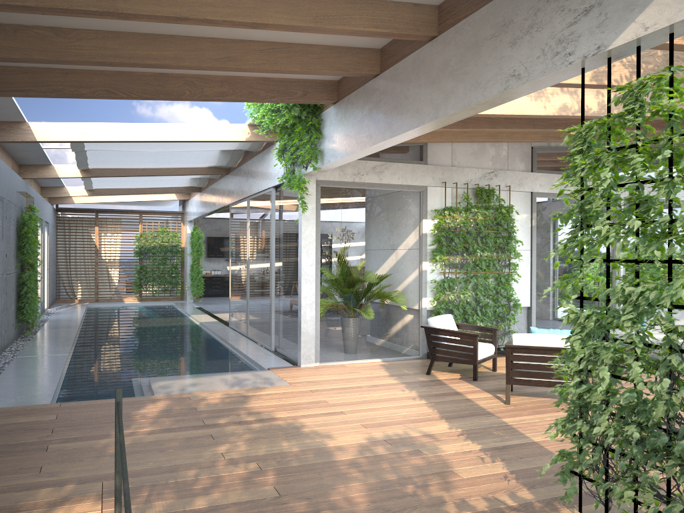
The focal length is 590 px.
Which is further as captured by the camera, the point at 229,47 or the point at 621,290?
the point at 229,47

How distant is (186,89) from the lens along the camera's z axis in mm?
6451

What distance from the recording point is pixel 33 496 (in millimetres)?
3833

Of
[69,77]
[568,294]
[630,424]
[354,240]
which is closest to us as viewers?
[630,424]

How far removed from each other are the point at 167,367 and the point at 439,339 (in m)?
3.99

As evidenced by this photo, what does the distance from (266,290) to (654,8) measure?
801cm

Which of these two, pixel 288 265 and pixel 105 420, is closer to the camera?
pixel 105 420

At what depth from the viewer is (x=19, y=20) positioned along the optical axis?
473 cm

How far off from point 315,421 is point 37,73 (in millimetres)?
4400

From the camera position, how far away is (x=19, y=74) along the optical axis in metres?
5.85

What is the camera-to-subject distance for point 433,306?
9.07 m

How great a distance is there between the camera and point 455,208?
29.9 ft

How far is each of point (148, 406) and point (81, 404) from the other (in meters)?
0.73

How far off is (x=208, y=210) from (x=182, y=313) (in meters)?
3.13

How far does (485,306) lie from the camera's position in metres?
9.32

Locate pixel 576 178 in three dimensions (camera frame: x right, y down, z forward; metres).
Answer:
(1.38, -0.46, 3.50)

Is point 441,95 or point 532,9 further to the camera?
point 441,95

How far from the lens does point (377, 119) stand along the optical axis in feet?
19.7

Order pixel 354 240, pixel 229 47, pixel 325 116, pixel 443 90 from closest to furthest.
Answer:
pixel 443 90 → pixel 229 47 → pixel 325 116 → pixel 354 240

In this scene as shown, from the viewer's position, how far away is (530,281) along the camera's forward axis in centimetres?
986

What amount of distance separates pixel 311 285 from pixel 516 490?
4847 millimetres

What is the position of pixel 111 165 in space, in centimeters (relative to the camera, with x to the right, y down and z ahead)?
(-458, -180, 1179)

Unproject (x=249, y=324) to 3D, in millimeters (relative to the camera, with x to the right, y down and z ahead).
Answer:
(-1779, 1316, 11389)
